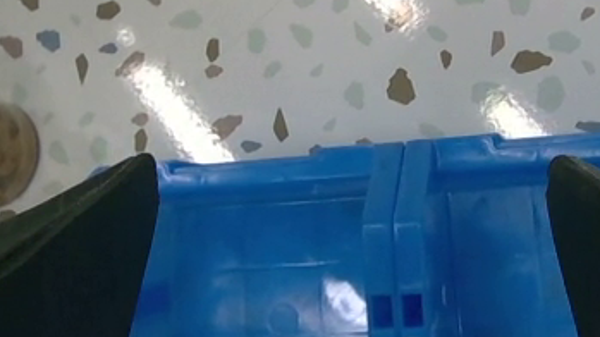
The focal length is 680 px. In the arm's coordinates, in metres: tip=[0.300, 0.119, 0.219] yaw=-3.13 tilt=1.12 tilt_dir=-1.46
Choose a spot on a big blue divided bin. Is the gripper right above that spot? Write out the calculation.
Big blue divided bin: pixel (353, 322)
Where the gripper would land: (408, 204)
Offset right in the image ≈ -0.043 m
Offset up in the image ≈ -0.052 m
Image right, in the arm's axes = (cos(yaw), sin(yaw)) = (cos(-3.13), sin(-3.13)) = (-1.000, -0.012)
Image up, in the arm's axes = (-sin(yaw), cos(yaw)) = (0.012, -1.000)
Move = offset right · image right + offset up · image up = -0.043 · (-1.000, -0.012) + (-0.052) · (0.012, -1.000) = (0.042, 0.053) m
Goal = tip + move = (0.300, 0.119) + (0.042, 0.053) = (0.342, 0.172) m
Length of the move = √(0.042² + 0.053²) = 0.068 m
Lined up (within 0.02 m)? 0.068 ≥ 0.02, so no
